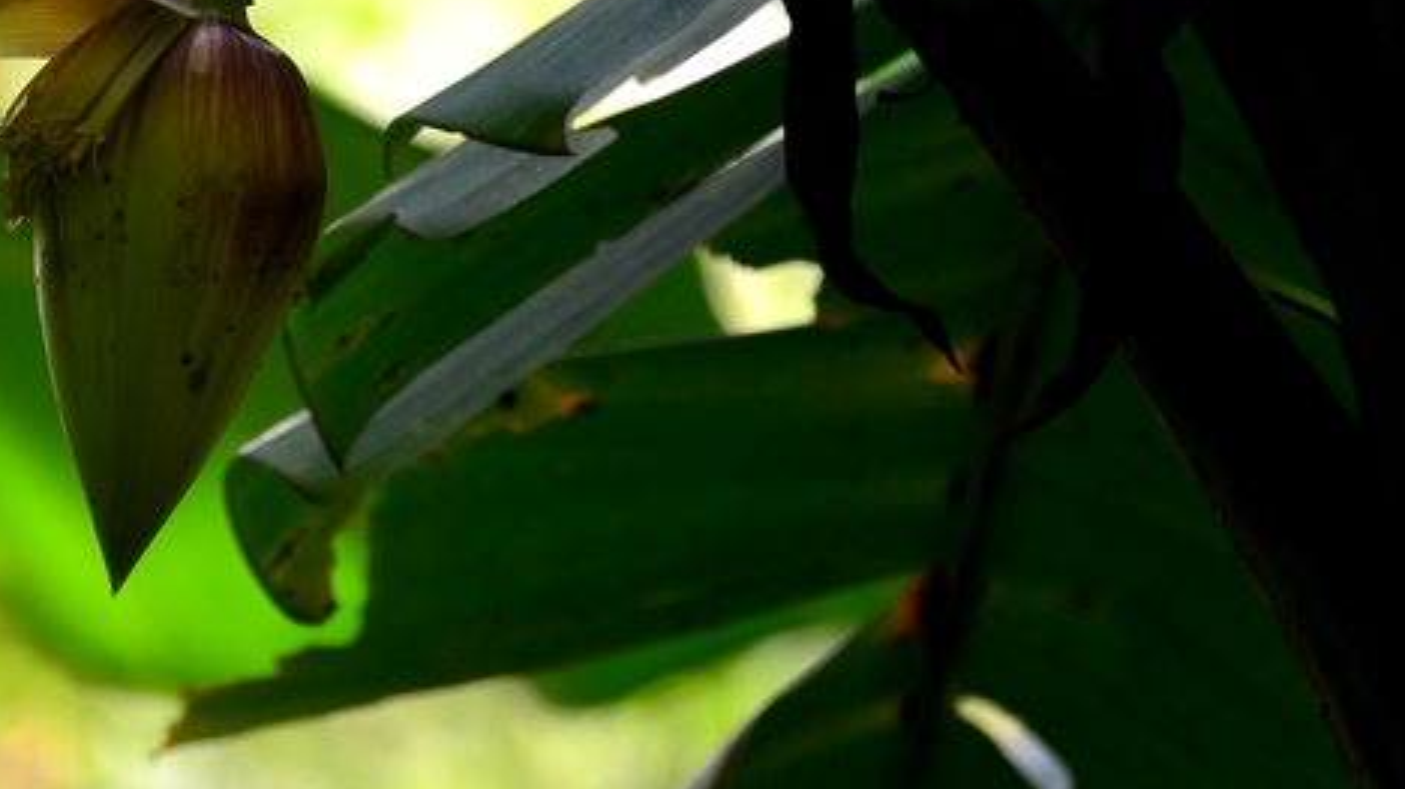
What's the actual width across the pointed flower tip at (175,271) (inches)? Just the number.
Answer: 3.2
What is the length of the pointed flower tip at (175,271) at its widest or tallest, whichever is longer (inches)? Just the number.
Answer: 6.9
